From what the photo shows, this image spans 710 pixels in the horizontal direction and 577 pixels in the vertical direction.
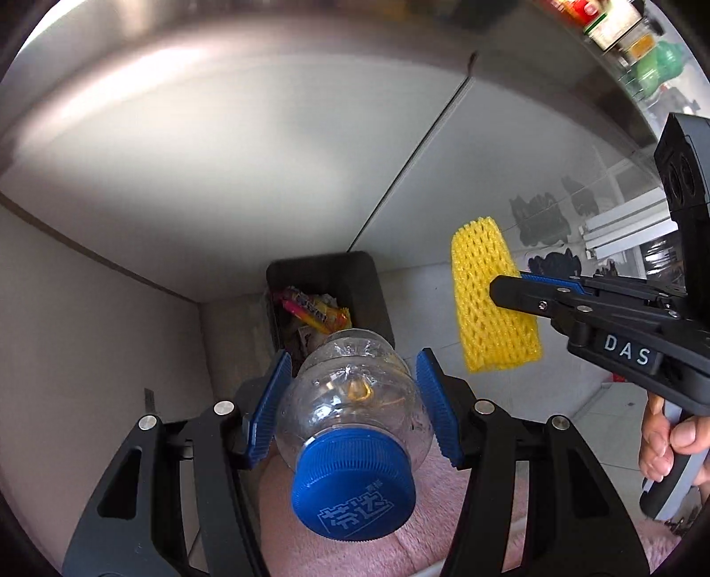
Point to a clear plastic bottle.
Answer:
(355, 395)

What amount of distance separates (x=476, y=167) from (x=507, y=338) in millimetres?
211

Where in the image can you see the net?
(488,302)

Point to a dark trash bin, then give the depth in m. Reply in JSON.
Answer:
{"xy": [368, 284], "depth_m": 0.521}

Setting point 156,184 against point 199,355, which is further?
point 199,355

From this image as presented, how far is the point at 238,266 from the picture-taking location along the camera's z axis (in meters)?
0.443

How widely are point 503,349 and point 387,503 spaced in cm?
11.6

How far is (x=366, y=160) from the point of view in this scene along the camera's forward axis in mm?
224

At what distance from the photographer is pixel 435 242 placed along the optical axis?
57.8 cm

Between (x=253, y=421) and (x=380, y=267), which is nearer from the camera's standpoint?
(x=253, y=421)

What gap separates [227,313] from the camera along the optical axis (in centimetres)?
71.1

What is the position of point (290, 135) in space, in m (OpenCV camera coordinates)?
(-0.046, -0.108, 0.170)

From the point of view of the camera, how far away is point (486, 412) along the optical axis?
2.79 inches

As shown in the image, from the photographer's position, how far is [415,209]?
358 mm

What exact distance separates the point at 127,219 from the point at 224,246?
0.153 m

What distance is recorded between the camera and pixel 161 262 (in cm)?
32.3

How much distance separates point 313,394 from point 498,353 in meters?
0.111

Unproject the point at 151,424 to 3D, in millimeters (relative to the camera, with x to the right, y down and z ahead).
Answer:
(-64, 43, 59)

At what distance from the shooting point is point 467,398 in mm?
82

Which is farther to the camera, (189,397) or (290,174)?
(189,397)

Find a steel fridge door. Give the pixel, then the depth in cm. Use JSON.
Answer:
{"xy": [222, 156], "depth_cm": 16.8}
